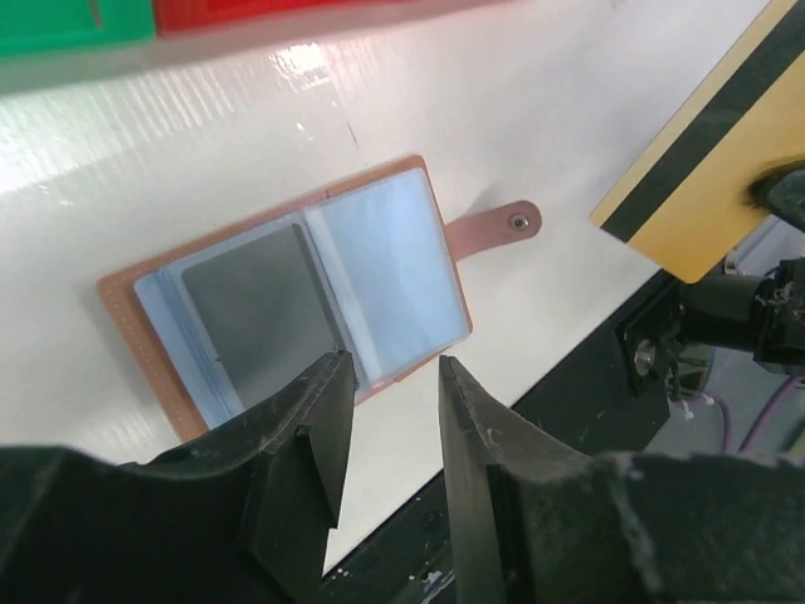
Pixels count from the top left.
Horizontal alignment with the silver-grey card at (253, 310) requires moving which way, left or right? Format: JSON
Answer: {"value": "left"}
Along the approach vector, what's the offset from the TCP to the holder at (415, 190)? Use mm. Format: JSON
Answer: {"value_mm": 118}
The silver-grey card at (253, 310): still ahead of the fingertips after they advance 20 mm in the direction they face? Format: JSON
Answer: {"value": true}
